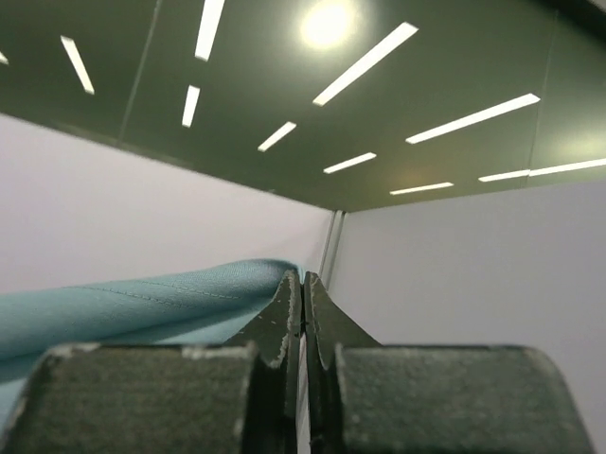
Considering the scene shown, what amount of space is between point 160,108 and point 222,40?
37.7 centimetres

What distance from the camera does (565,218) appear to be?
0.36 metres

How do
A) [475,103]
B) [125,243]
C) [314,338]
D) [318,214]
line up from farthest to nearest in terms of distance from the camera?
[475,103] → [318,214] → [125,243] → [314,338]

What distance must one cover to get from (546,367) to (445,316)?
18.92 inches

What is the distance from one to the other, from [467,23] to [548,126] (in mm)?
471

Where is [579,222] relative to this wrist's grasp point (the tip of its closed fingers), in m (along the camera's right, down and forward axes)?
(0.259, -0.027, 0.195)

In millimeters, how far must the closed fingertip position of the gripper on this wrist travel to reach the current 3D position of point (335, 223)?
651

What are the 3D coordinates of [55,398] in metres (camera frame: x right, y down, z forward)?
(-0.021, 0.014, 0.031)

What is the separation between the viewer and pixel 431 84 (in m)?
1.36

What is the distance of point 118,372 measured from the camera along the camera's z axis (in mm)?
33

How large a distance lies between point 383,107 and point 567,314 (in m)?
1.21

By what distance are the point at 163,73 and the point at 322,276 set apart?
100.1 cm

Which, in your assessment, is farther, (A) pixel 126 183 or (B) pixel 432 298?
(A) pixel 126 183

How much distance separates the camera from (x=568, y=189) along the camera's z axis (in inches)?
14.22

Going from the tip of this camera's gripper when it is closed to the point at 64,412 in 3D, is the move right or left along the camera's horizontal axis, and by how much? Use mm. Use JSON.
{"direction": "left", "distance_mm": 18}

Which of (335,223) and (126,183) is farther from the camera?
(335,223)

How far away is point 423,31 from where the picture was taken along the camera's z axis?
4.287 feet

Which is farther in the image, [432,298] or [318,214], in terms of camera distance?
[318,214]

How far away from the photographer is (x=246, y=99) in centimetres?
139.9

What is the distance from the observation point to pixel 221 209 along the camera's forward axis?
2.353 feet

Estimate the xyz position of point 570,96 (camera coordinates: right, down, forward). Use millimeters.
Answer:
(965, -495, 1341)

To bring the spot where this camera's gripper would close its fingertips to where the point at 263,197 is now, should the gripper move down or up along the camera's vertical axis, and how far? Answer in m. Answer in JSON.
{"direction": "up", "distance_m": 0.088}

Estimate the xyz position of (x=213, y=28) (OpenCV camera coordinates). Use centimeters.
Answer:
(-30.3, -65.8, 119.5)

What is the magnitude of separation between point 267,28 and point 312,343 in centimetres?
132.8

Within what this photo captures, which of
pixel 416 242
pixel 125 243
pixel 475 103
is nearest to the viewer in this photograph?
pixel 416 242

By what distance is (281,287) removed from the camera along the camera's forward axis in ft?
0.41

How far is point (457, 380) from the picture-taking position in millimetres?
32
